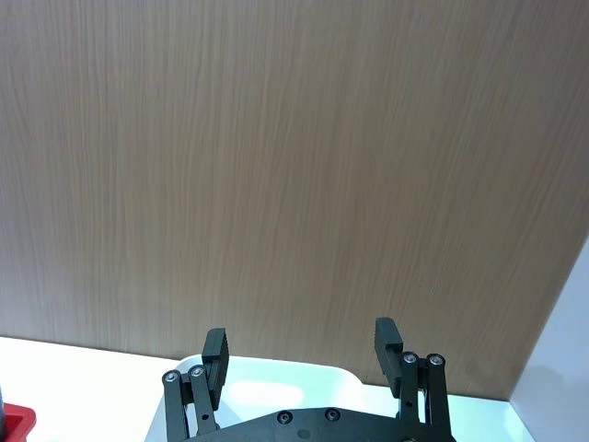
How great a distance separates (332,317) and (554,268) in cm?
28.0

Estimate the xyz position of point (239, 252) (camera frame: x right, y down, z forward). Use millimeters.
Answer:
(-66, 39, 452)

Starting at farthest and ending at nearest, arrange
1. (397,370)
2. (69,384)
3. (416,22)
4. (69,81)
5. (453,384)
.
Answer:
1. (453,384)
2. (69,384)
3. (69,81)
4. (416,22)
5. (397,370)

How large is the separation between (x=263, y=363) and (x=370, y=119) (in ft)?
0.917

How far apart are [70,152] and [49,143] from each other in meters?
0.025

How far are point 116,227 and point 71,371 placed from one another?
0.203 m

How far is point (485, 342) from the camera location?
0.486m

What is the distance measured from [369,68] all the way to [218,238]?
0.257 meters

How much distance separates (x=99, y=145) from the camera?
0.410 metres

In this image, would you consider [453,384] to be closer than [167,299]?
No

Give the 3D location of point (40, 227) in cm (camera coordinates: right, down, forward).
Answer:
(-31.8, 0.8, 45.2)

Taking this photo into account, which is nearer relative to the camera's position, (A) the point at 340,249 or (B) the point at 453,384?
(A) the point at 340,249

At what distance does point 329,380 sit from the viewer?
1.241 ft

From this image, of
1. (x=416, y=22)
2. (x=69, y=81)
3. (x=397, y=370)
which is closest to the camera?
(x=397, y=370)

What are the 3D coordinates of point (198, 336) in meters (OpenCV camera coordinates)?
(-0.132, 0.161, 0.506)

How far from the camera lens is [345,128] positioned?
15.34 inches

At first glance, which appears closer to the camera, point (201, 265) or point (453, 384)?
point (201, 265)

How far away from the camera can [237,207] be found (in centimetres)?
43.0

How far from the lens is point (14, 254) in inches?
18.39

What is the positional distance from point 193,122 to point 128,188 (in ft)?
0.376

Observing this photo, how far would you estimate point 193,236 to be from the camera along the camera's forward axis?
0.446 m

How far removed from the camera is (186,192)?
42.6 cm

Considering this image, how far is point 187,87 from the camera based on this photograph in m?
0.382
